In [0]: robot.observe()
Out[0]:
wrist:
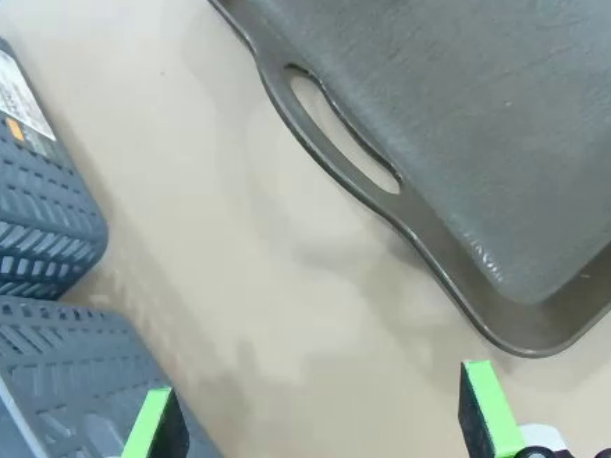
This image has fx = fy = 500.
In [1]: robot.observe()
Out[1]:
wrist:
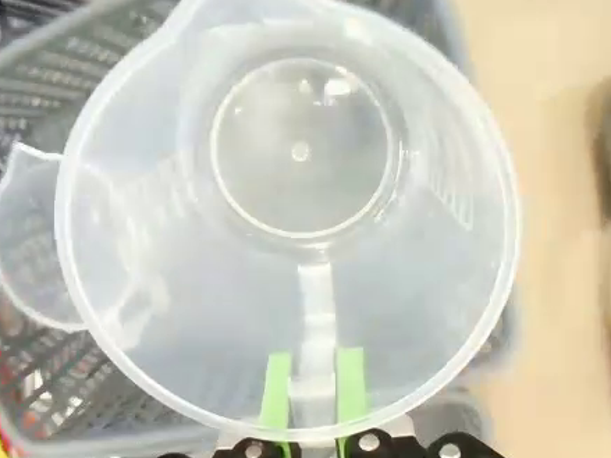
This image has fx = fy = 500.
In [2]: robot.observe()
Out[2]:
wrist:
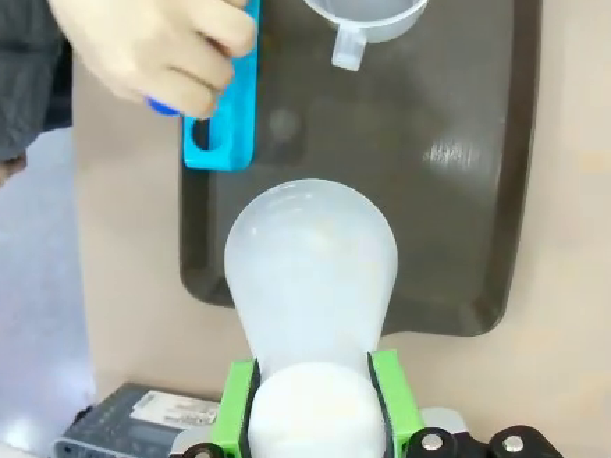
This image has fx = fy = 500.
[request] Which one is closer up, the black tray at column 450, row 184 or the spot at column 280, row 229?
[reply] the spot at column 280, row 229
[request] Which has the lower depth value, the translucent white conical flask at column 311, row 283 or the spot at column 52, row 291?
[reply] the translucent white conical flask at column 311, row 283
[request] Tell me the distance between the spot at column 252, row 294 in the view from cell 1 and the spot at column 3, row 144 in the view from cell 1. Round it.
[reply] 10in
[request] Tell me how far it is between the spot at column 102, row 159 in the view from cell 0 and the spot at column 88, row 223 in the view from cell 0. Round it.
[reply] 2in
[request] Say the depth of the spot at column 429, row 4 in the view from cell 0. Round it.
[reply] 10in
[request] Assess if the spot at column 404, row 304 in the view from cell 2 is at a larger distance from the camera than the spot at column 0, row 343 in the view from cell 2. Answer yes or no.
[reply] no
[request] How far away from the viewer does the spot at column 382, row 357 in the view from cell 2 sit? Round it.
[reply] 5in
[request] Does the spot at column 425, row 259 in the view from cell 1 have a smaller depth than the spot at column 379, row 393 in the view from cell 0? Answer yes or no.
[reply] yes
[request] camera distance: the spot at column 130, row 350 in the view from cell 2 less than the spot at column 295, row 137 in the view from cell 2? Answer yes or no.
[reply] no
